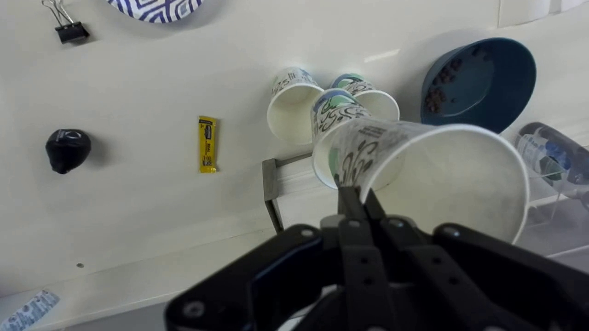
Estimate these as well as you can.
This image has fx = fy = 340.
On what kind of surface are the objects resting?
A white, flat surface
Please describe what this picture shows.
A black gripper is positioned at a paper cup, with more paper cups, a dark blue bowl, a binder clip and several other small items nearby.
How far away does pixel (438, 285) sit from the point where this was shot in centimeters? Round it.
approx. 9 cm
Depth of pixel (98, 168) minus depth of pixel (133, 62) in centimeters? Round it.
approx. 9 cm
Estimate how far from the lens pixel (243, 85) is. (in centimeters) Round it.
approx. 52 cm
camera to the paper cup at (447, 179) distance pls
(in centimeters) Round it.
approx. 22 cm
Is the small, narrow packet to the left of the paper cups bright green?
No, the small, narrow packet is yellow.
